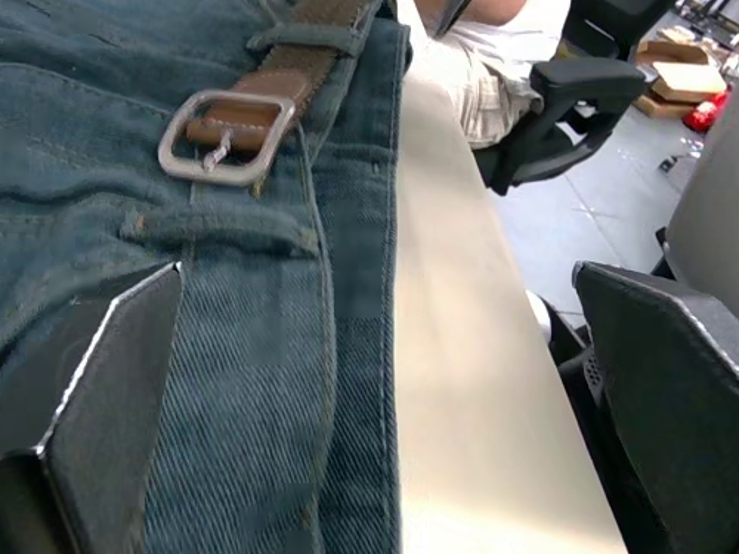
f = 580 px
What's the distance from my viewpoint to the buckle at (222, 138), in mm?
From where the picture was taken, the buckle at (222, 138) is about 200mm away.
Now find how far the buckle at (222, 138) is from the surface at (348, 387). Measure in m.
The Euclidean distance from the surface at (348, 387) to the buckle at (222, 138) measures 0.10m.
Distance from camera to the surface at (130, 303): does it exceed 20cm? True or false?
false
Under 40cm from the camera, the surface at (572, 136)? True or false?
false
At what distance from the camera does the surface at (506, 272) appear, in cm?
The z-distance from the camera to the surface at (506, 272) is 26cm.
